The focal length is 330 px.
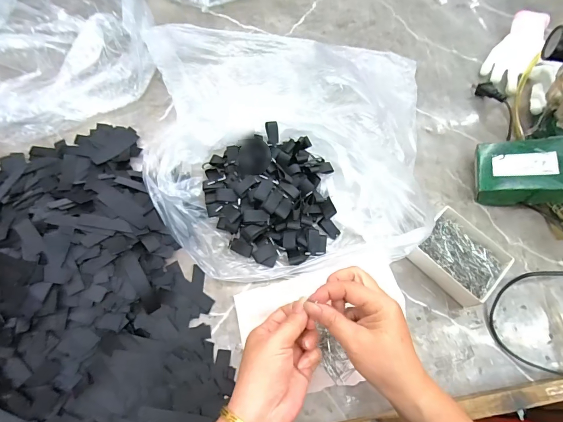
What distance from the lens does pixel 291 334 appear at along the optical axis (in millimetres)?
297

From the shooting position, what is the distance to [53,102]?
1.570 feet

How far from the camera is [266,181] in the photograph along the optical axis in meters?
0.411

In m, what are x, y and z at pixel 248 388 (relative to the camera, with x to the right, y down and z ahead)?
(-0.027, 0.144, 0.266)

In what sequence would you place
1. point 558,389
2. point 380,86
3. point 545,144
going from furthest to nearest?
point 380,86 > point 545,144 > point 558,389

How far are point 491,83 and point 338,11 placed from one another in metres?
0.301

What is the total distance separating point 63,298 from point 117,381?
0.105 metres

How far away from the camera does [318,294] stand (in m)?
0.311

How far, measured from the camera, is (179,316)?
0.387m

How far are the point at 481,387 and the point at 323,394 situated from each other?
0.607 ft

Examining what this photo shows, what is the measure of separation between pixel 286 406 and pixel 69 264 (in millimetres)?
258

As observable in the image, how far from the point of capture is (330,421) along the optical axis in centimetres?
35.4

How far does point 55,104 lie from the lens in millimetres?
479

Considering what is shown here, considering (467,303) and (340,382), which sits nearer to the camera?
(340,382)

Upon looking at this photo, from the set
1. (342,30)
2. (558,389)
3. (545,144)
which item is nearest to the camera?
(558,389)

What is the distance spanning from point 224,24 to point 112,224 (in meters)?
0.426

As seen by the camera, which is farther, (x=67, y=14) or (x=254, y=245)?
(x=67, y=14)

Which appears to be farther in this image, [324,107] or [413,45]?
[413,45]

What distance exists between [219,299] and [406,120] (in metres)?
0.382

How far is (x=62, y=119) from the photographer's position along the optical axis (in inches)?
18.99

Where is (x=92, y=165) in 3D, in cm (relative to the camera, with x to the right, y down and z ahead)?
(-26.0, -6.2, 45.3)

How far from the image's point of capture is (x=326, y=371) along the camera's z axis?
0.372m

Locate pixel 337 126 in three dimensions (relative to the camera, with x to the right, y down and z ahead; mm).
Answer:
(81, -121, 470)
